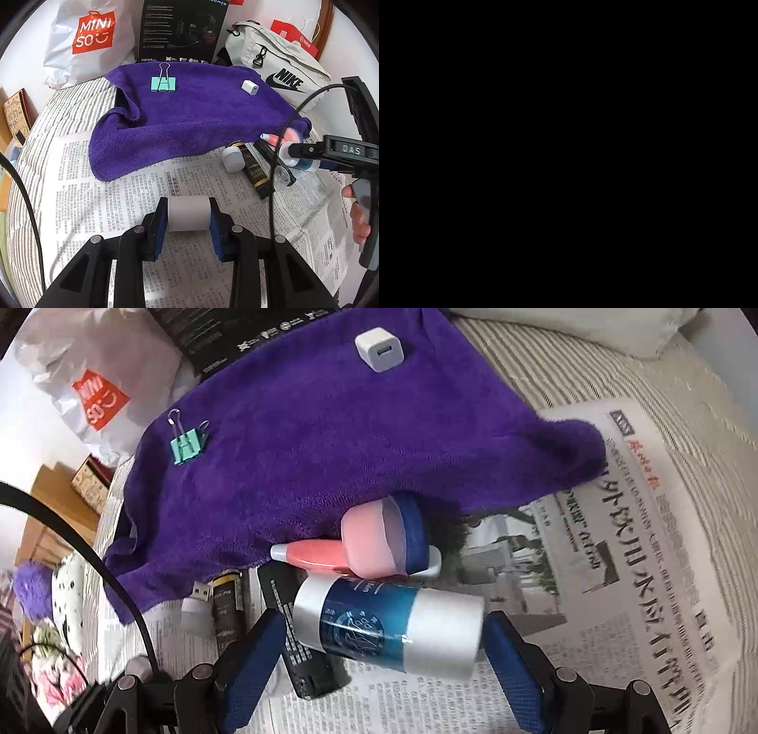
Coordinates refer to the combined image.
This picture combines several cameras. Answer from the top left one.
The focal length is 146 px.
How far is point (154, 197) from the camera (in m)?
0.128
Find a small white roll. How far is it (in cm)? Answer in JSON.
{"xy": [189, 213], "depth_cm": 9.6}
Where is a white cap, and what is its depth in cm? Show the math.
Location: (232, 158)
Opposite edges: (228, 147), (236, 172)
Span in the image = √((236 - 228)² + (172 - 147)²) = 26 px
Physical span ≈ 2.9 cm
Depth = focal length × physical span / span in the image = 146 × 2.9 / 26 = 16.3 cm
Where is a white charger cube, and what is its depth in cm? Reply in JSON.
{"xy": [250, 87], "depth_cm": 26.8}
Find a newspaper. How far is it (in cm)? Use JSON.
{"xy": [107, 190], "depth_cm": 12.2}
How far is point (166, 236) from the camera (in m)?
0.109
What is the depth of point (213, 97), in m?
0.236
